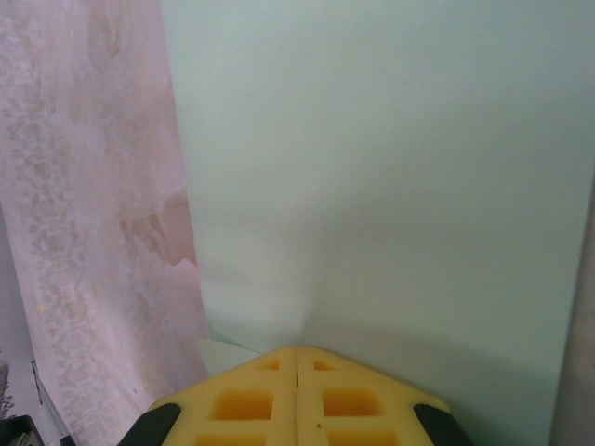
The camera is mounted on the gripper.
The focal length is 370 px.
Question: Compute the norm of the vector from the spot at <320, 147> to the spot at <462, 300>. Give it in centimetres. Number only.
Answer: 4.1

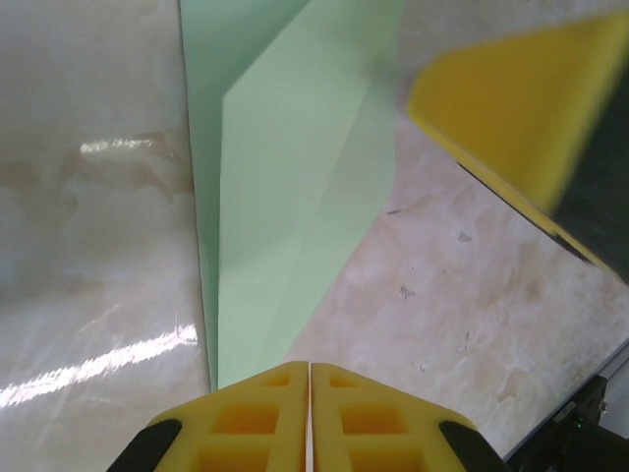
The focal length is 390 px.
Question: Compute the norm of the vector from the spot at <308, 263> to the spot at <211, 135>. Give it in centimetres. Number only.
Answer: 6.4

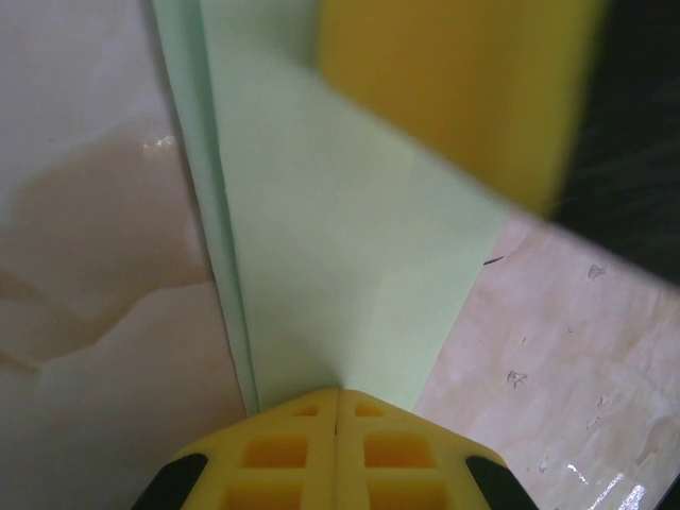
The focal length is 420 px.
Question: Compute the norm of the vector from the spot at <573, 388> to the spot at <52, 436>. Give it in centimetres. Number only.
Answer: 17.3

